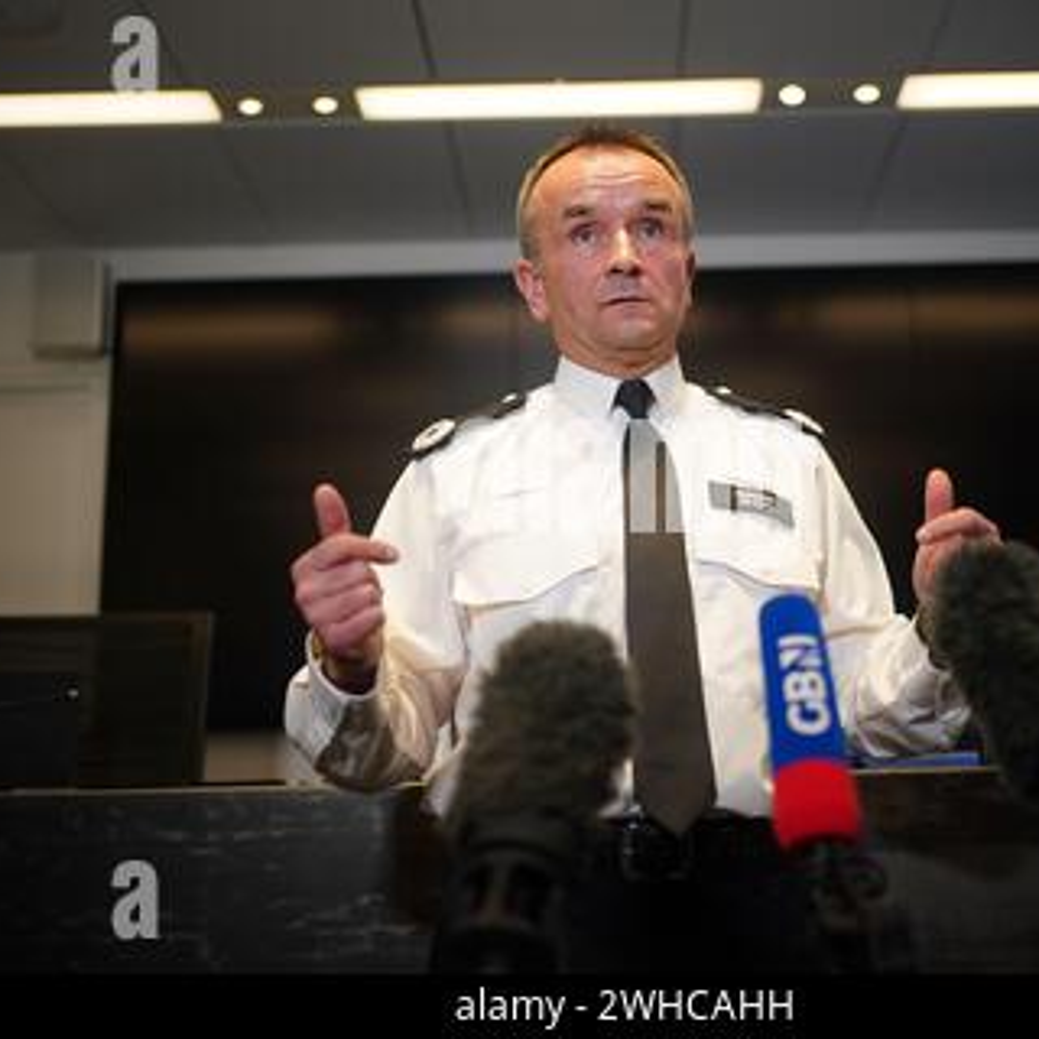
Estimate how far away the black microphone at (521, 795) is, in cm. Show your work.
Opposite edges: (578, 622), (483, 973)
Actual size across the line of sight ≈ 16.7 cm
Size in the image = sqrt((578 - 483)^2 + (973 - 622)^2) = 364 px
Focal length ≈ 1080 px
Depth = focal length * actual size / size in the image = 1080 * 16.7 / 364 = 49.5 cm
